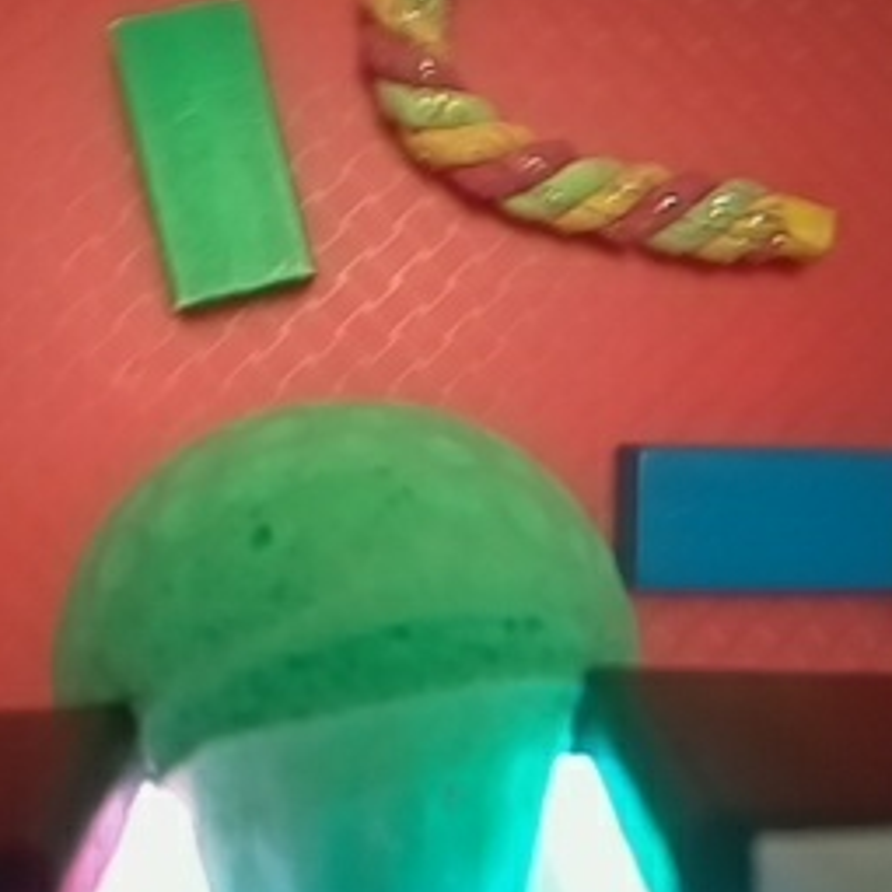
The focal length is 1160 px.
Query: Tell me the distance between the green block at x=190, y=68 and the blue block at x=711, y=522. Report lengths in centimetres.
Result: Approx. 14.7 centimetres
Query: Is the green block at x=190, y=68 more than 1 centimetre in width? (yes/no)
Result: Yes
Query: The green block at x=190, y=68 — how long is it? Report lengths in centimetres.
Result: Approx. 6.3 centimetres
